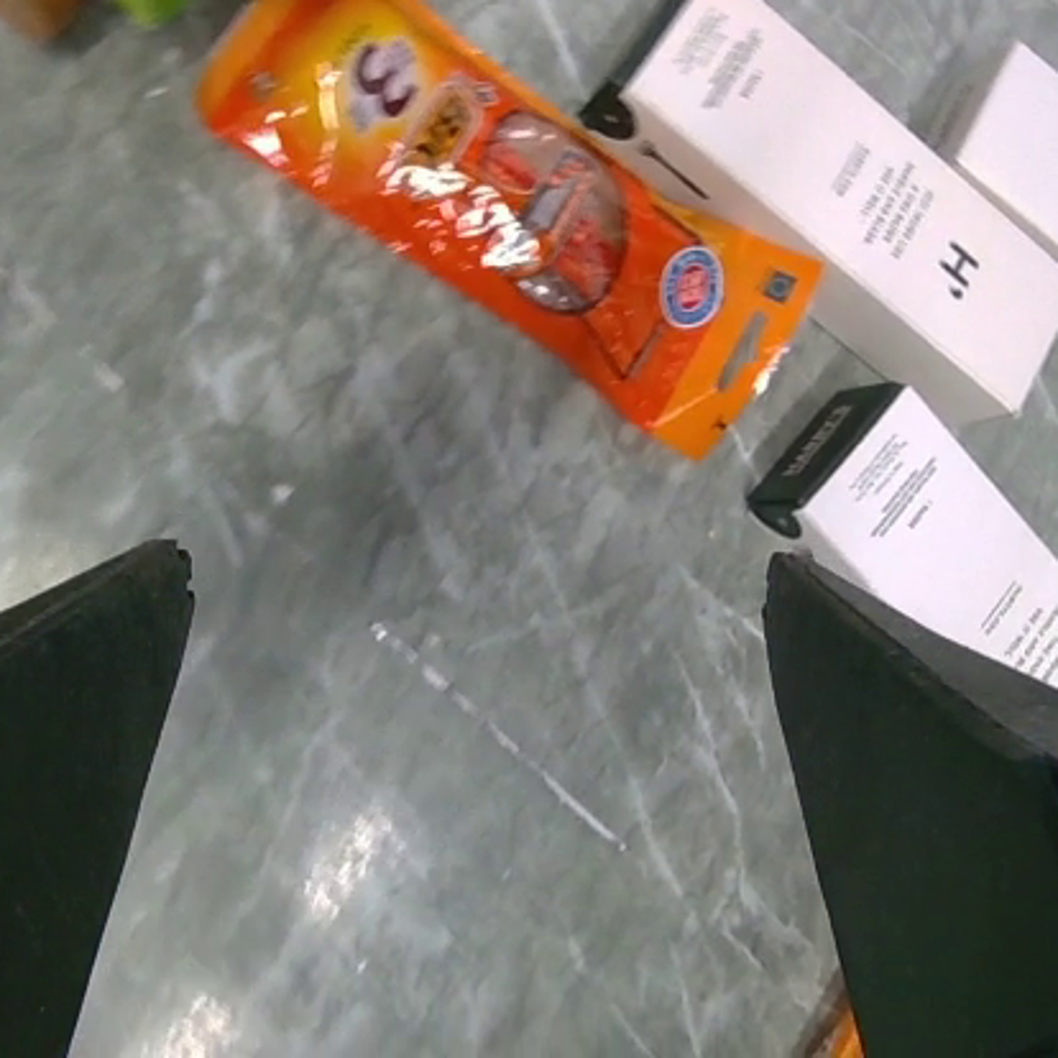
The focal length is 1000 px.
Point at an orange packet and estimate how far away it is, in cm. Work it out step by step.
Pixel: (341, 80)
Opposite edges: (249, 14), (765, 369)
Apparent span = √((765 − 249)² + (369 − 14)²) = 626 px
True span ≈ 18.4 cm
Distance from the camera = focal length × true span / apparent span = 1000 × 18.4 / 626 = 29.4 cm
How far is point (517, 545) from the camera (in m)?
0.30
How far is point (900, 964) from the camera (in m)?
0.10
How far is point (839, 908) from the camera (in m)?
0.11
